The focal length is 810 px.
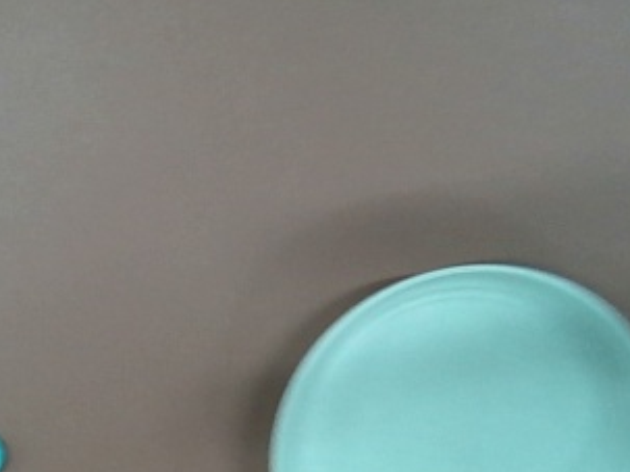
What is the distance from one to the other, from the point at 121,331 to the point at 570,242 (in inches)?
9.12

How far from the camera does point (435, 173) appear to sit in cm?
41.1

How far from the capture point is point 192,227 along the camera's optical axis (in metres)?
0.40

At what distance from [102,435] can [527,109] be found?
26.9cm

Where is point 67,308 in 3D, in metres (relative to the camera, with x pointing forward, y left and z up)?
(0.395, 0.125, -0.037)

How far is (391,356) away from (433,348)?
0.071 feet

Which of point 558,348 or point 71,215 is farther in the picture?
point 558,348

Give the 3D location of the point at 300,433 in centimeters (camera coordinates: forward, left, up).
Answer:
(40.4, 0.8, -10.1)

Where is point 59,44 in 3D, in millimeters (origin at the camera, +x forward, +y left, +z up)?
(381, 123, 91)

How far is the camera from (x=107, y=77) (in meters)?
0.39

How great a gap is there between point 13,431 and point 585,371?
0.977ft

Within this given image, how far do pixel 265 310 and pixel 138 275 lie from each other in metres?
0.07

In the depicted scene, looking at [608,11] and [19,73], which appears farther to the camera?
[608,11]

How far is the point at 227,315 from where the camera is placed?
1.331 ft

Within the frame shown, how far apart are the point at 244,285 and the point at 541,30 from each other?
18.9cm

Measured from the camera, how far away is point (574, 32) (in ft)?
1.35

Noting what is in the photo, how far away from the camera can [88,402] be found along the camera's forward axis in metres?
0.40

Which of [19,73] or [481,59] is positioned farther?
[481,59]

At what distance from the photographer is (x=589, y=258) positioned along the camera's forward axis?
1.396ft

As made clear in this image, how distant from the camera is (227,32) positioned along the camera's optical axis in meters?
0.39

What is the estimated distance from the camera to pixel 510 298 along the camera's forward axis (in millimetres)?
416
